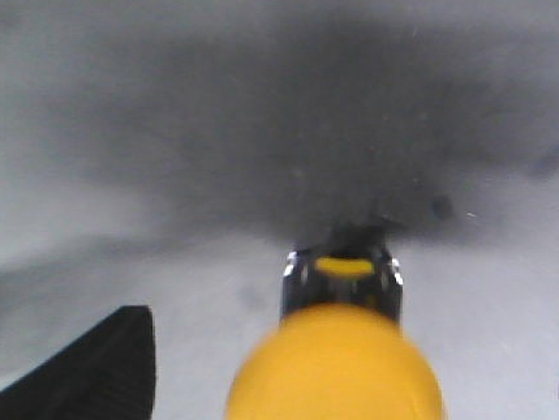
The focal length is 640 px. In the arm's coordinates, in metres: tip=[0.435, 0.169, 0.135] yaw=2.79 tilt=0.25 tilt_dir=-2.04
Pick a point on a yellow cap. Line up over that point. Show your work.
Yellow cap: pixel (336, 419)
Going straight down, the gripper lands at: (360, 352)
Gap right in the picture ≈ -0.004 m
Gap up in the picture ≈ -0.006 m
Picture right, in the arm's axes = (cos(yaw), sin(yaw)) = (cos(2.79), sin(2.79)) = (-0.939, 0.344)
Picture up, in the arm's axes = (-sin(yaw), cos(yaw)) = (-0.344, -0.939)
Move = gap right × picture right + gap up × picture up = -0.004 × (-0.939, 0.344) + (-0.006) × (-0.344, -0.939) = (0.006, 0.004) m
Goal = tip + move = (0.435, 0.169) + (0.006, 0.004) = (0.441, 0.173) m
Distance to move = √(0.006² + 0.004²) = 0.007 m
Lined up already (within 0.02 m)? 0.007 < 0.02, so yes
